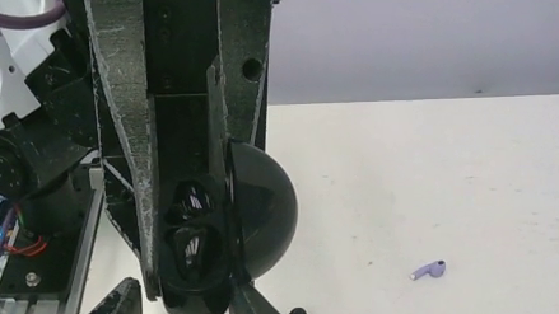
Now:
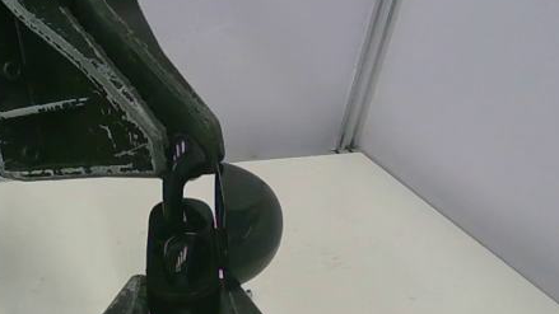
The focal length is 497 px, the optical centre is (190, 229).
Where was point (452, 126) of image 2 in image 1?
out of view
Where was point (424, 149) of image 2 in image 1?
out of view
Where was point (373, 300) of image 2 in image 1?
out of view
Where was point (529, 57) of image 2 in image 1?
out of view
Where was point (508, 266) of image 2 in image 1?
out of view
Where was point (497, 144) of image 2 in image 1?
out of view
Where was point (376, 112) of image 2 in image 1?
out of view
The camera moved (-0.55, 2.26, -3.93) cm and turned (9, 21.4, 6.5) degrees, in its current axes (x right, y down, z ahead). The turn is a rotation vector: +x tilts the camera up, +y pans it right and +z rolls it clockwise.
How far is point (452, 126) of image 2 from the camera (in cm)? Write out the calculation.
Same point in image 1: out of view, so can't triangulate
Estimated depth: about 72.4 cm
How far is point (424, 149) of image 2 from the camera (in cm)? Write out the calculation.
Same point in image 1: out of view, so can't triangulate
Estimated depth: about 77.8 cm
